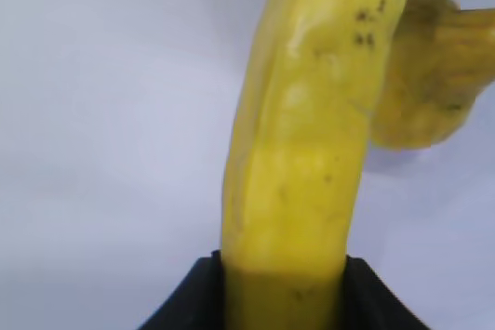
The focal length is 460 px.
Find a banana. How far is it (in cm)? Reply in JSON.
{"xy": [296, 171], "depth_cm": 9.4}
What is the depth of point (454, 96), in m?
0.191
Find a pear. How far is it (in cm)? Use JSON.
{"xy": [440, 69], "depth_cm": 18.4}
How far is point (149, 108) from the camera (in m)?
0.229
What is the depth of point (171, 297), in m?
0.094
